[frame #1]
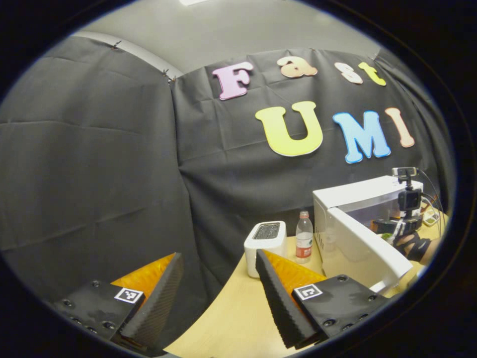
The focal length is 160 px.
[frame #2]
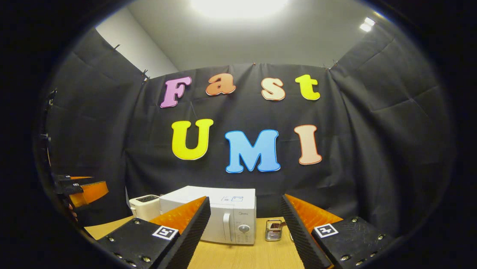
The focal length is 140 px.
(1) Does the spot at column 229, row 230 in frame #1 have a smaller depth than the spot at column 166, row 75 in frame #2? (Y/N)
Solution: Y
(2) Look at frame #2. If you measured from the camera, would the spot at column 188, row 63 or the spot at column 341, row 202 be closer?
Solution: spot at column 341, row 202
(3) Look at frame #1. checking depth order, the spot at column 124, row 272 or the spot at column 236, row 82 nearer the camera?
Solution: spot at column 124, row 272
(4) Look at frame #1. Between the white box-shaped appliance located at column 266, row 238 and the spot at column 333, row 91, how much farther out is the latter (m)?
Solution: 0.227
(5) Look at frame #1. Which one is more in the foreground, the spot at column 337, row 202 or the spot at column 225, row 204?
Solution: spot at column 337, row 202
